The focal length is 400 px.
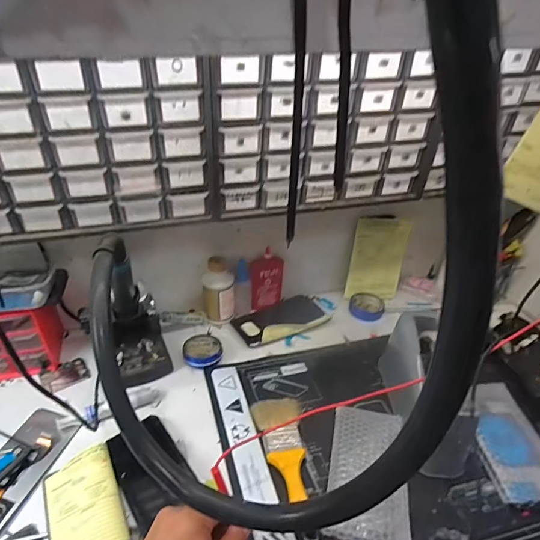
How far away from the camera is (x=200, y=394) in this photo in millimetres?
559

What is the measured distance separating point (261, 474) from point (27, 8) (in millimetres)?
473

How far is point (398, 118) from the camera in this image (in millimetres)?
518

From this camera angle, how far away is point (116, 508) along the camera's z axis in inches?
15.79

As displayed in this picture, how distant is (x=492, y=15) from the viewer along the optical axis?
0.14 metres

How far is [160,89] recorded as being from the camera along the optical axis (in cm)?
41.9

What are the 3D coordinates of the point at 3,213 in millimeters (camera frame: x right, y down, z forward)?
(-297, -62, 430)

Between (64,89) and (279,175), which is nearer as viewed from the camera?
(64,89)

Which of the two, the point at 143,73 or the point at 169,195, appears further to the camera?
the point at 169,195

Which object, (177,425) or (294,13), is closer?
(294,13)

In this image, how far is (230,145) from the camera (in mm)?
466

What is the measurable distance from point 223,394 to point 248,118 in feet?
1.19

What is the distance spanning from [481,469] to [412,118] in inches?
17.30

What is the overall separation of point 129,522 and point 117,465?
65mm

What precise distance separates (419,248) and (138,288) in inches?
22.04

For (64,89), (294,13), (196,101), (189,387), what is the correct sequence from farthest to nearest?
(189,387), (196,101), (64,89), (294,13)

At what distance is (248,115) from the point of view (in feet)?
1.50

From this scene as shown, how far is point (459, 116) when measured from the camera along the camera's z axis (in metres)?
0.14

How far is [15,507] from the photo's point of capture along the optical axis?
407mm

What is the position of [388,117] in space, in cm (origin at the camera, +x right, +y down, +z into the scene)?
(14.1, -18.1, 51.3)

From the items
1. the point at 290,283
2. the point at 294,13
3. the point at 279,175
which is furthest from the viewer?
the point at 290,283

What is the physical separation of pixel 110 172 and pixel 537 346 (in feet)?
2.32

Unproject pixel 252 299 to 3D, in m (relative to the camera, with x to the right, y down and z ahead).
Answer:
(-0.033, 0.056, 0.711)
